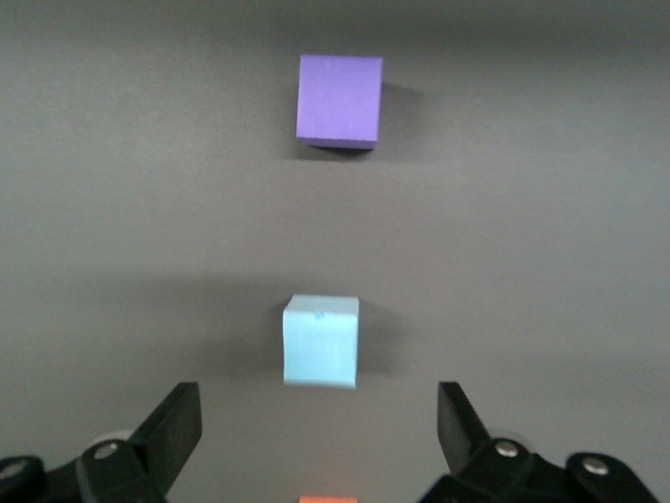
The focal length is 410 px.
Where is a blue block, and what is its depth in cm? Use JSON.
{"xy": [321, 341], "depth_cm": 32.2}
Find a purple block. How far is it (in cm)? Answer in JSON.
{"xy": [338, 100], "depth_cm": 30.2}
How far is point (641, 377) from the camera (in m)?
0.374
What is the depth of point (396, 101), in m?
0.355
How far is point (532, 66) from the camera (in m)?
0.344
